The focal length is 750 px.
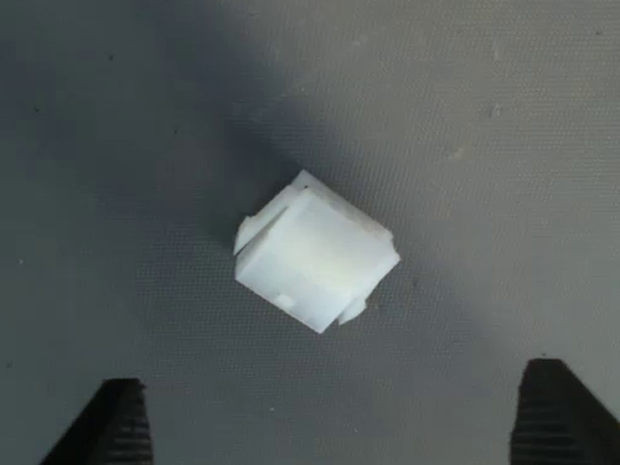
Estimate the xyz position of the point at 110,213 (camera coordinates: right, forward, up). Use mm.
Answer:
(-39, 148, 4)

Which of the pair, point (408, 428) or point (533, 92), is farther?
point (408, 428)

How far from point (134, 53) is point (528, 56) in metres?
0.074

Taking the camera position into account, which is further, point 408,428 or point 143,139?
point 408,428

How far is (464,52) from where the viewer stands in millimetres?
144

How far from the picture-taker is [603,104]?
151 mm

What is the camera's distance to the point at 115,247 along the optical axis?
151mm

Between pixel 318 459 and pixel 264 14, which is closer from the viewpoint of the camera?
pixel 264 14

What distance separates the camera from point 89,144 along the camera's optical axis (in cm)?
14.3

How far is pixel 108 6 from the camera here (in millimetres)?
133

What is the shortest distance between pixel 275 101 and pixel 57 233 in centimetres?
5.1

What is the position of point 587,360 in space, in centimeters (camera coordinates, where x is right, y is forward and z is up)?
(6.4, 17.7, -2.9)

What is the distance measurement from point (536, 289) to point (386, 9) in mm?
70

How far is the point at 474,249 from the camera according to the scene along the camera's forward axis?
0.162 m

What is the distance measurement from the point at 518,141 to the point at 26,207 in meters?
0.098

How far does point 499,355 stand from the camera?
0.173 m

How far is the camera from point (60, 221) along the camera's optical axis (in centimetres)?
14.8
